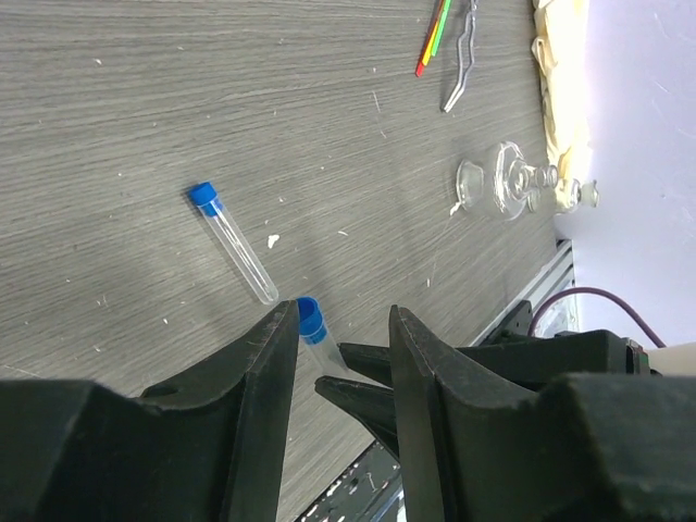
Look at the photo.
[INFO] the blue cap at pixel (x=312, y=331) observed depth (meters): 0.17
